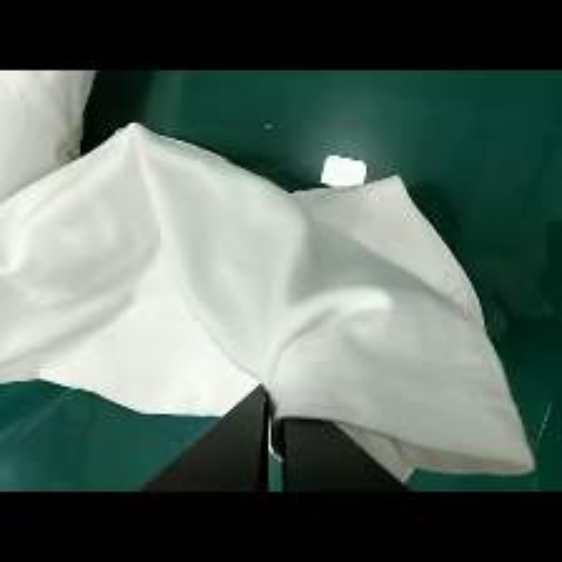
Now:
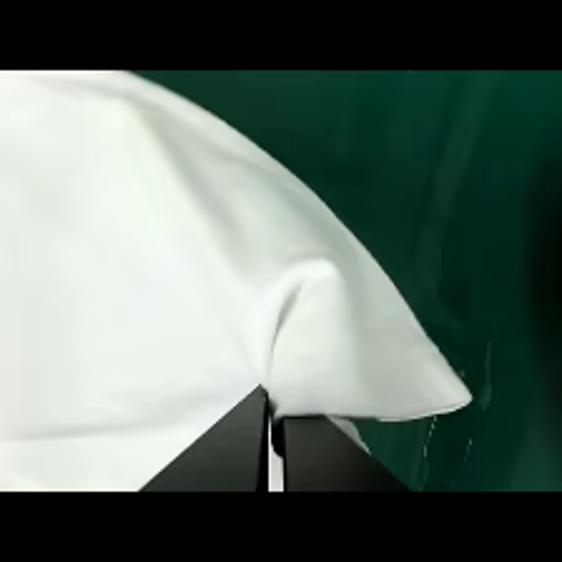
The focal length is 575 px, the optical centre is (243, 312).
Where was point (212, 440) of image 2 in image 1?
on the gripper
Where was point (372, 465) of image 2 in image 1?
on the gripper
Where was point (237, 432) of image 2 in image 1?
on the gripper
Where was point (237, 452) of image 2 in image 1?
on the gripper
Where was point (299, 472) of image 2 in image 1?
on the gripper
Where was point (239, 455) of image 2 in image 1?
on the gripper
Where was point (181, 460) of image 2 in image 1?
on the gripper
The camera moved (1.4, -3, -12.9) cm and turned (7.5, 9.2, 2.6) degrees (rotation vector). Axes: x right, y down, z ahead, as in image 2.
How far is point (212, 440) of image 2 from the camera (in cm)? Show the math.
In image 1: it moves with the camera, so can't triangulate
Depth by eye ≈ 12.6 cm
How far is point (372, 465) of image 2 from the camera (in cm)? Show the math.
In image 1: it moves with the camera, so can't triangulate
Depth by eye ≈ 11.3 cm
